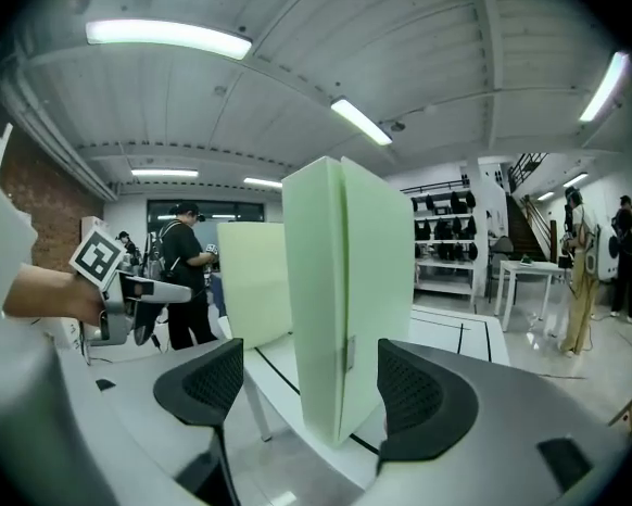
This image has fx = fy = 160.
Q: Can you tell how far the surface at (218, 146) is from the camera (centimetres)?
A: approx. 235.5 centimetres
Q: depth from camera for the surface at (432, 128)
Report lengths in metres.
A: approx. 2.083 metres
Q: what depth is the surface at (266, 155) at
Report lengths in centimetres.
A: approx. 300.2 centimetres
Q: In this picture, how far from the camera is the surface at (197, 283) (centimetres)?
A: approx. 124.9 centimetres
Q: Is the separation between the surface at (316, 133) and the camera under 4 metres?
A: yes
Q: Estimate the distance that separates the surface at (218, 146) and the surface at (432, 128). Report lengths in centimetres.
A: approx. 369.9 centimetres
